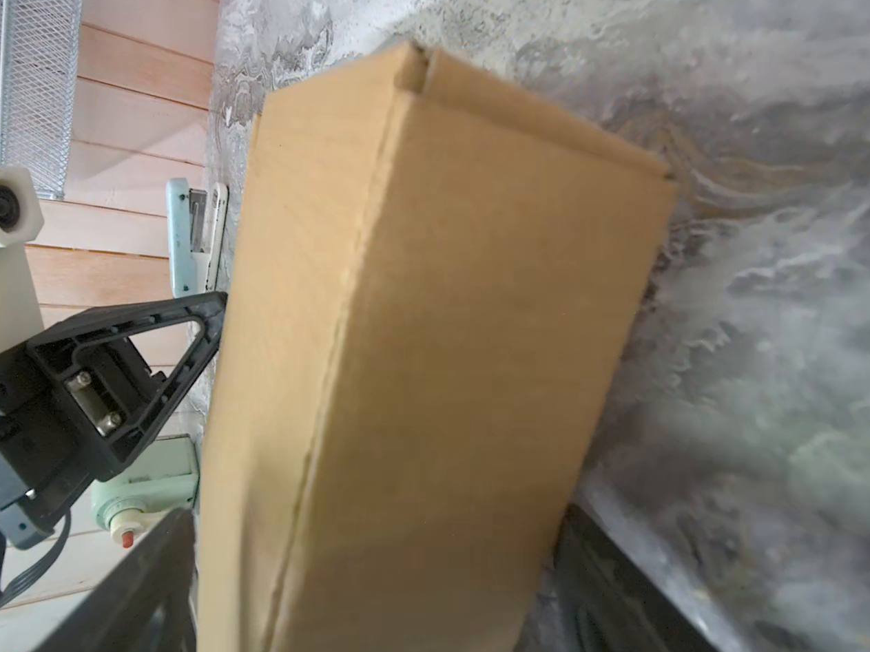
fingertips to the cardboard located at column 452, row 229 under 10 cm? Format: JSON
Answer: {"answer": true}
